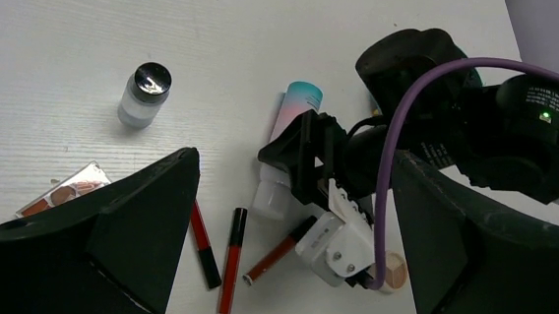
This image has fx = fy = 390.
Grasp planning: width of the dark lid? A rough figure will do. About 3 cm
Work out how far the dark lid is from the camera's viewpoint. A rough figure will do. About 31 cm
